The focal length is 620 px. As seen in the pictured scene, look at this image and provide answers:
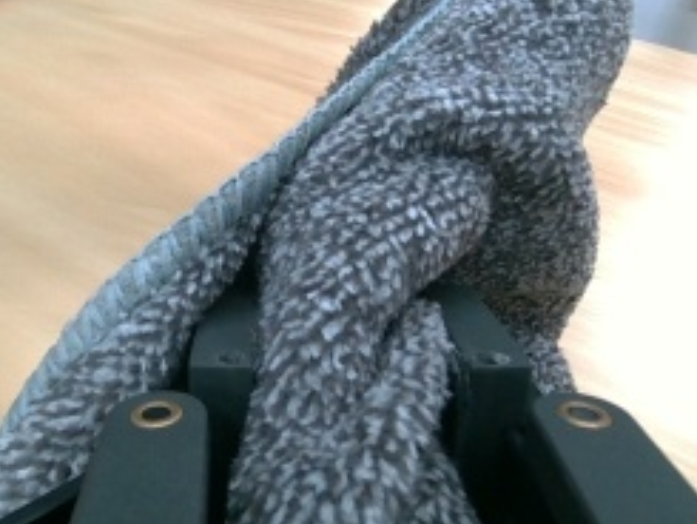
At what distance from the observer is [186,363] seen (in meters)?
0.085

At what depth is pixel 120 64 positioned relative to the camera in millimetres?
383

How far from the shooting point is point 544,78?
0.095 meters

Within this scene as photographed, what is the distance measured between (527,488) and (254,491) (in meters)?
0.032

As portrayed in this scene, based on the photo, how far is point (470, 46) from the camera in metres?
0.096

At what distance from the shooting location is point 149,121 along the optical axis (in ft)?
1.090

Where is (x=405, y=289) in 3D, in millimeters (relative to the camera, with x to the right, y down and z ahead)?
(7, 4, 83)

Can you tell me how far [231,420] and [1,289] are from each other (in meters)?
0.202

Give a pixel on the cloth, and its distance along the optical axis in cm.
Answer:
(422,291), 9.3 cm

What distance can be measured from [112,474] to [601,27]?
0.096m

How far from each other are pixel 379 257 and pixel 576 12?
0.053 m

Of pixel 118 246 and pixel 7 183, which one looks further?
pixel 7 183

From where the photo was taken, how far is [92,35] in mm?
412

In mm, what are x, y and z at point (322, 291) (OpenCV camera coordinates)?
(-3, 4, 76)

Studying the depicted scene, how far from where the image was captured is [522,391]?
78 mm

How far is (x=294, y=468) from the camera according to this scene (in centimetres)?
6.6

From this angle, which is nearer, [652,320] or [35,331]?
[35,331]

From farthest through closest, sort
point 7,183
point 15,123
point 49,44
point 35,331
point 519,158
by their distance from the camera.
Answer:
point 49,44 > point 15,123 > point 7,183 > point 35,331 > point 519,158
